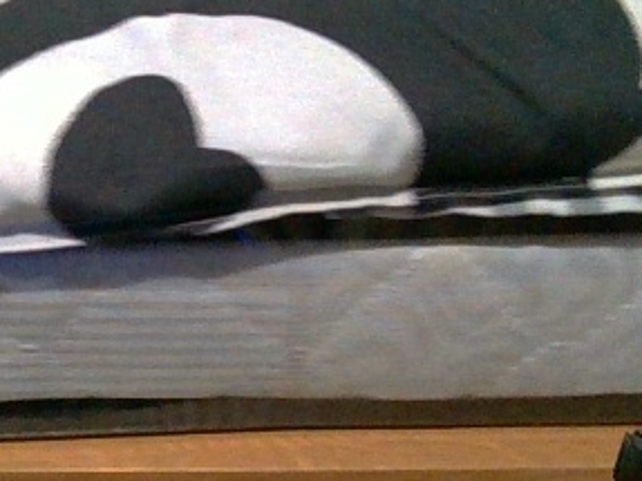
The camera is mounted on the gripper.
How far away does the bed at x=128, y=345 sit from the point where this was shot (cm)?
Approx. 23.2 cm
Less than 20 cm between the lens and point x=314, y=1? Write 1 for yes and 0 for no.
0
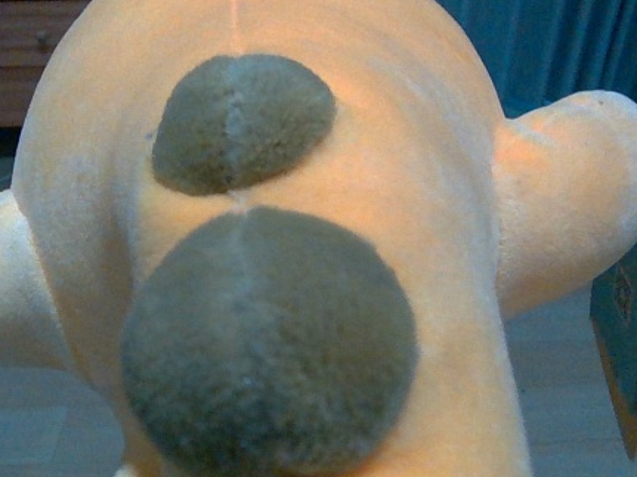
How far away does the orange-yellow plush animal at x=284, y=242 sit from the point where this was shot (cm)?
Approx. 5.9 cm
Less than 3 cm between the lens and point x=385, y=182? Write 1 for yes and 0 for no.
0
